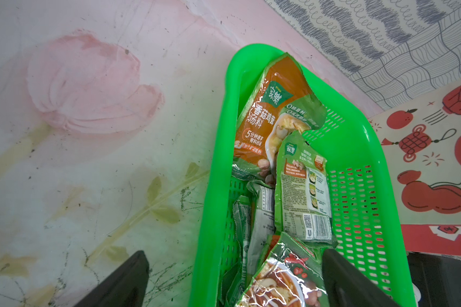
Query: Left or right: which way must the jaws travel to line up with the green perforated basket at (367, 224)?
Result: Compared with the jaws, the green perforated basket is off to the right.
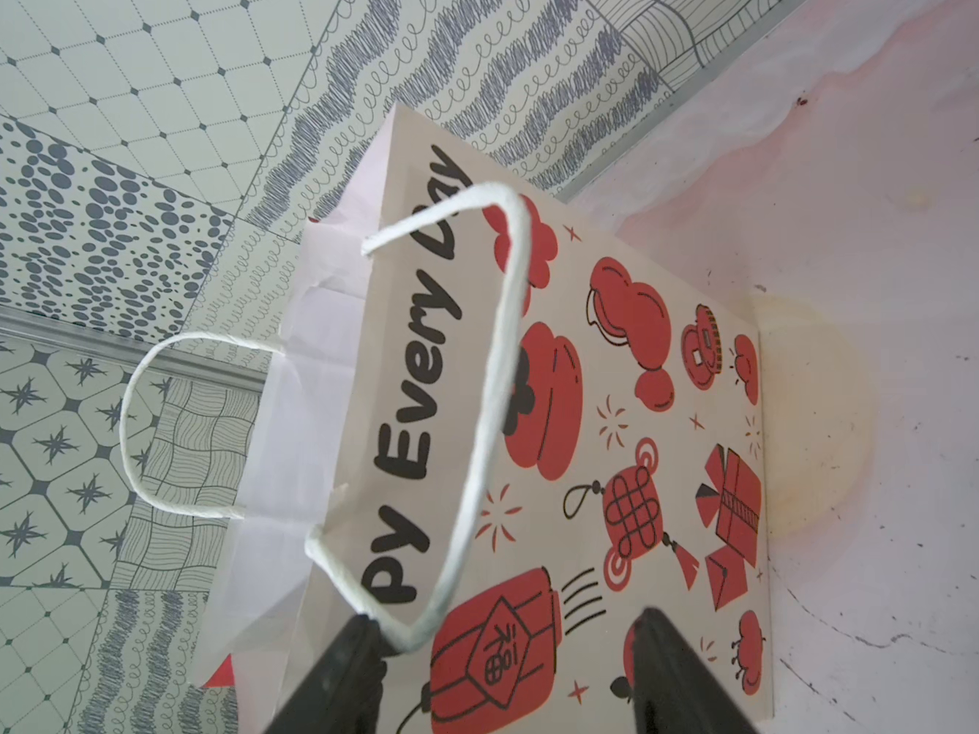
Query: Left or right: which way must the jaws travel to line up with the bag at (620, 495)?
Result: Compared with the jaws, the bag is off to the right.
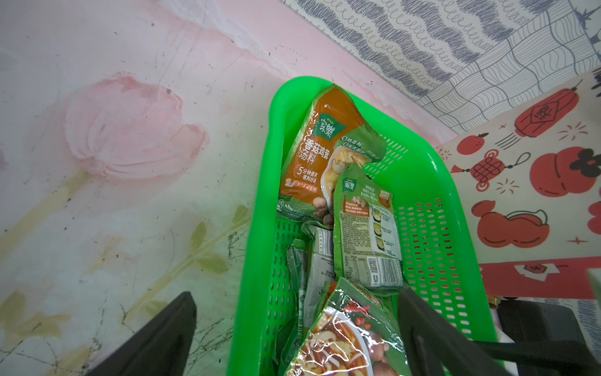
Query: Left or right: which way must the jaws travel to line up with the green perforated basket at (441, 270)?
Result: Compared with the jaws, the green perforated basket is off to the right.
